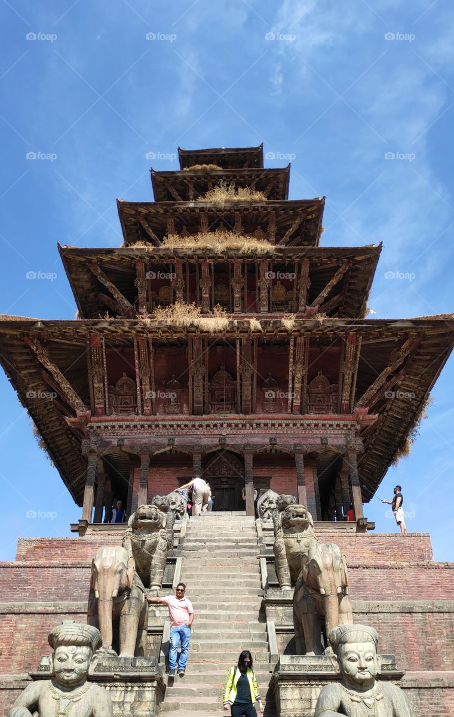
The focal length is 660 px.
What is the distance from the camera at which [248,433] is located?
1967cm

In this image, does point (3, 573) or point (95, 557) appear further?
point (3, 573)

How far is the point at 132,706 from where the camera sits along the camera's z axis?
21.8 ft

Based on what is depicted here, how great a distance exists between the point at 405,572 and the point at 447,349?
10.1m

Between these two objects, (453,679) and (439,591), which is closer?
(453,679)

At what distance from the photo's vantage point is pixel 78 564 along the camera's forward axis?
11707 millimetres

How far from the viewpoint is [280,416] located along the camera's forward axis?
19832 mm

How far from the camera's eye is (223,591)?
1012 cm

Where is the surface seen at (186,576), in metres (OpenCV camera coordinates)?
(-0.66, 3.50, 10.61)

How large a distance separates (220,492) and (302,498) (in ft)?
10.0

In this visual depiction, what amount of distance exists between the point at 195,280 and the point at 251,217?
391 centimetres

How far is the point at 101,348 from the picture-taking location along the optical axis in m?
19.7

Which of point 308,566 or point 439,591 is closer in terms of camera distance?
point 308,566

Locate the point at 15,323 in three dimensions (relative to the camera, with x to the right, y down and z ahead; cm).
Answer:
(-606, -101, 1890)

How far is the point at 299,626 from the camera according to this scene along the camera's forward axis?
7.52 m

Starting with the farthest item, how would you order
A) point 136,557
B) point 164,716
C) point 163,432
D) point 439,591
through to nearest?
point 163,432, point 439,591, point 136,557, point 164,716

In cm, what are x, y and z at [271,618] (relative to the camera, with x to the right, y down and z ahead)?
(60, 350, 887)

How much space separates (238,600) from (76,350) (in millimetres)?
12229

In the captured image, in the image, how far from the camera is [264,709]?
23.5 ft

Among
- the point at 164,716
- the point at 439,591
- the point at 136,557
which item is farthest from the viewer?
the point at 439,591

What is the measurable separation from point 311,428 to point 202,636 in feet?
37.8

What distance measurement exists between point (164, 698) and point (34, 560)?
661 cm

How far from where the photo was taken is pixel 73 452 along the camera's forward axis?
24155mm
